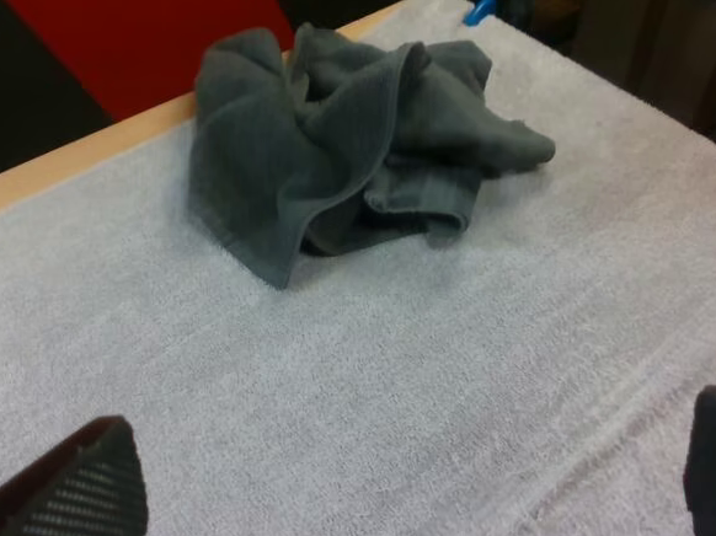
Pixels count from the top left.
| 3D dist point (111,320) to point (486,515) | 28.7 centimeters |
| lens-to-point (111,320) distance | 52.8 centimeters |
| sensor-to-point (568,421) distance | 45.7 centimeters |
| closer to camera (point (164,203) vs point (486,515)) | Point (486,515) |
| point (664,69) depth estimate | 145.2 centimeters |
| viewer distance to point (676,128) | 64.6 centimeters |
| lens-to-point (619,285) distance | 52.9 centimeters |
